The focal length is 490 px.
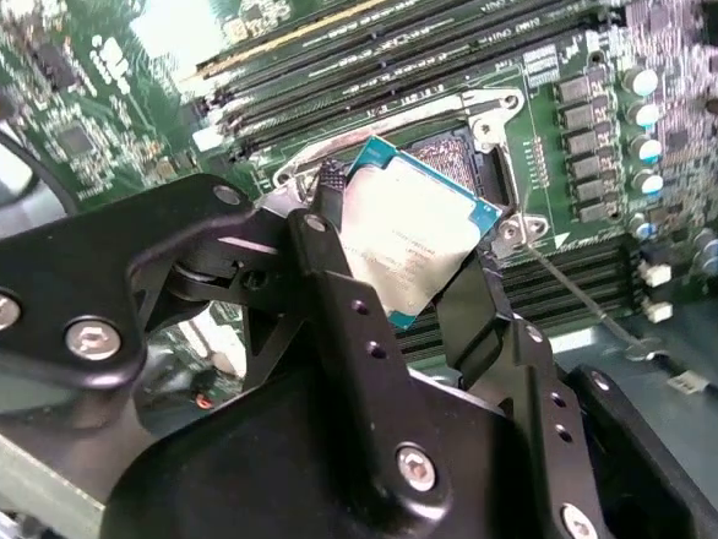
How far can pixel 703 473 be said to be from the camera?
0.166m

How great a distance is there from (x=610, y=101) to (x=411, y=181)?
0.322 ft

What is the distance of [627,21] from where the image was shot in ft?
0.489

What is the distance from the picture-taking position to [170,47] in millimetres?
177

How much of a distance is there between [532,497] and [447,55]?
15.1 centimetres

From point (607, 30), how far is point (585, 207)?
0.067m

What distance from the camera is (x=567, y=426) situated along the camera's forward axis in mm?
86

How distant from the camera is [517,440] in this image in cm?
8.4

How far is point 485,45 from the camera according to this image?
0.560ft

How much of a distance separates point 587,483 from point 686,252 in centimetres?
18.0

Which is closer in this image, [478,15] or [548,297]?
[478,15]

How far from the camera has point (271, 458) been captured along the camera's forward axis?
2.43 inches

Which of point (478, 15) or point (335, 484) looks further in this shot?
point (478, 15)

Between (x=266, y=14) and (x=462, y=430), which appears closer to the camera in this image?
(x=462, y=430)

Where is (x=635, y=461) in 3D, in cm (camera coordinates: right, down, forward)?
(5.3, 3.7, 9.3)

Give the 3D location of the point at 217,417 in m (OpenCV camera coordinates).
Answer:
(-0.019, 0.020, 0.065)

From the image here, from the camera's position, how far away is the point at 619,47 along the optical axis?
17.0 centimetres
